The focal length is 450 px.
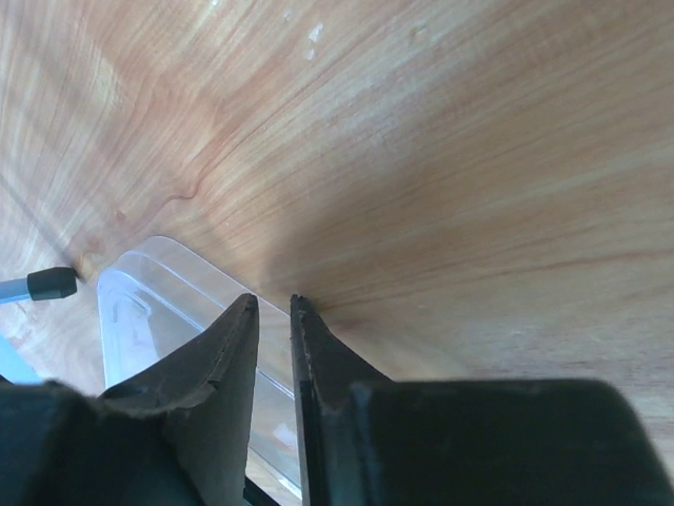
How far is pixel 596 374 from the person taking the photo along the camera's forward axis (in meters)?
0.102

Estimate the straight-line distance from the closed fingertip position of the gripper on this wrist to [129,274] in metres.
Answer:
0.109

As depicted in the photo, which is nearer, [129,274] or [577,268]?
[577,268]

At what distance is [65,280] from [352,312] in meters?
0.210

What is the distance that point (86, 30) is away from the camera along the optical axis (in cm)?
13.0

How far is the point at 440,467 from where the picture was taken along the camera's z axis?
3.1 cm

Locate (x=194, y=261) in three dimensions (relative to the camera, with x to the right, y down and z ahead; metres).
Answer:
(-0.056, 0.004, 0.173)

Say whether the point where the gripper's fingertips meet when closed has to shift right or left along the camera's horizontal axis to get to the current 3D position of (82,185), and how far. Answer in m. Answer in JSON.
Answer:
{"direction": "left", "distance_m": 0.094}

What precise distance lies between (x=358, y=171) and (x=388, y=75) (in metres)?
0.024

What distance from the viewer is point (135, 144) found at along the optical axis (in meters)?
0.151

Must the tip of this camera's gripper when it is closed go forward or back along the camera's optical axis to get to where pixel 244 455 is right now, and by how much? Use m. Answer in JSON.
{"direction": "back", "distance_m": 0.031}

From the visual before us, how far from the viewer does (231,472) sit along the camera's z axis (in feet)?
0.316

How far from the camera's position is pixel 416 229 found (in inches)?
4.18

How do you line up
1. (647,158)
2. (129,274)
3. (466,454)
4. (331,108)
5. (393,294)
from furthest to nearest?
(129,274) → (393,294) → (331,108) → (647,158) → (466,454)

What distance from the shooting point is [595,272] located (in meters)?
0.089

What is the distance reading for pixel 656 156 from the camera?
0.240 ft

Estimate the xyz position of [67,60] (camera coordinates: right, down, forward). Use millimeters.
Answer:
(-92, -66, 145)

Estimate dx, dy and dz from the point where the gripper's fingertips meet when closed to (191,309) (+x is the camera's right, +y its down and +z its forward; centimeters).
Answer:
(-4.6, 0.9, 5.2)

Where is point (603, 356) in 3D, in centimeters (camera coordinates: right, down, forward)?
(5.5, 2.1, 9.9)

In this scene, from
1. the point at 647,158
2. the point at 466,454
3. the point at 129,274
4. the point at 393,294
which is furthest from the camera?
the point at 129,274

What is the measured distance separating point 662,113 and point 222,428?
0.090 meters

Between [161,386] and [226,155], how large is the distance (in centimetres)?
7.4

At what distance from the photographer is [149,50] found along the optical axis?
0.396ft

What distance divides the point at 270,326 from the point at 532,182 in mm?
111

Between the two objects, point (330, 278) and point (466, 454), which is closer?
point (466, 454)

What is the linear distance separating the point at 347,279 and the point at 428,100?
58 mm
